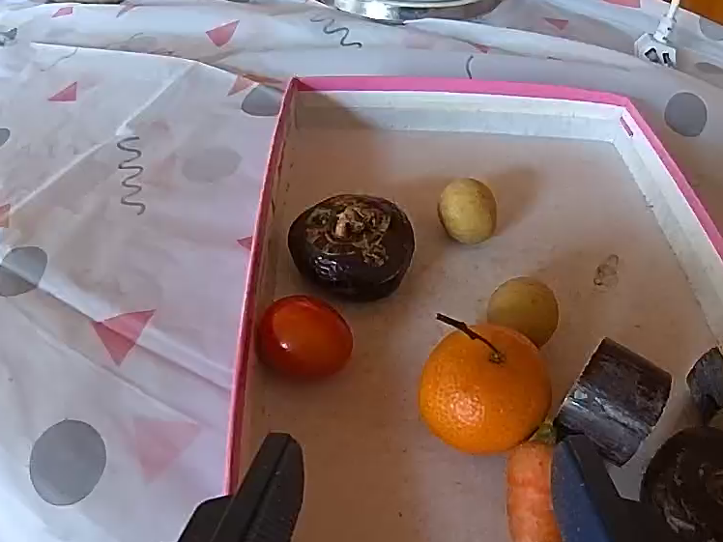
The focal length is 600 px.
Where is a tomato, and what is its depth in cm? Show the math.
Pixel: (304, 335)
Opposite edges: (304, 295), (304, 381)
Apparent size = 381 - 295 = 86 px
Actual size: about 2.8 cm
Depth = focal length * actual size / apparent size = 600 * 2.8 / 86 = 19.5 cm
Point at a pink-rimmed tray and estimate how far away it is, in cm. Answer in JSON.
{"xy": [671, 221], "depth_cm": 26.7}
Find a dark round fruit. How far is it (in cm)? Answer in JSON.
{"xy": [350, 245], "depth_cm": 21.2}
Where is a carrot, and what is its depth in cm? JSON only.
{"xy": [534, 536], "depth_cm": 15.4}
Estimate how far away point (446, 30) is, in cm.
40.4
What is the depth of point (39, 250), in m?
0.227
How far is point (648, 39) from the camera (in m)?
0.398
